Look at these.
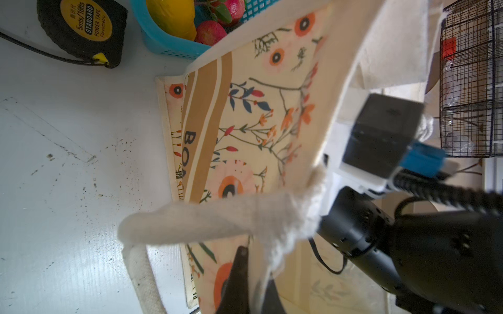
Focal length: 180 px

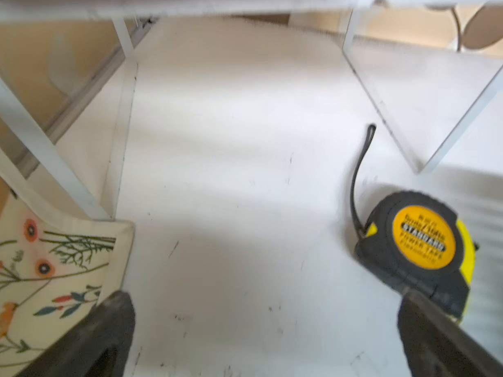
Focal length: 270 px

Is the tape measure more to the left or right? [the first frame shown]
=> left
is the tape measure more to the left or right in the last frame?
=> right
